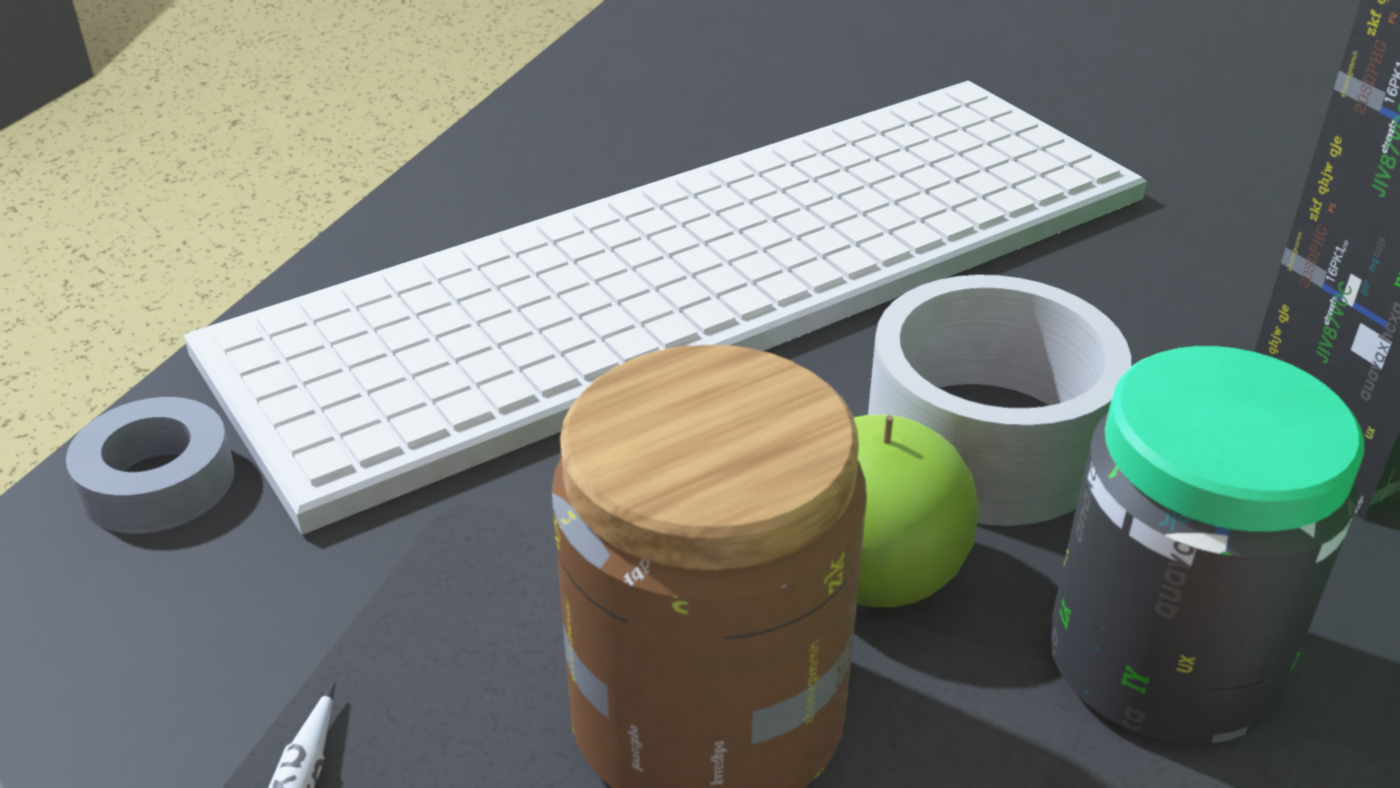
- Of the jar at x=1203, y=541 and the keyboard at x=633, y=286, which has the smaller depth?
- the jar
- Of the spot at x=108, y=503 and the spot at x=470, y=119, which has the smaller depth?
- the spot at x=108, y=503
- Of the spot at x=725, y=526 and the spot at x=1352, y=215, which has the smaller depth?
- the spot at x=725, y=526
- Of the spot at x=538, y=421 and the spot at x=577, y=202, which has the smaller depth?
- the spot at x=538, y=421
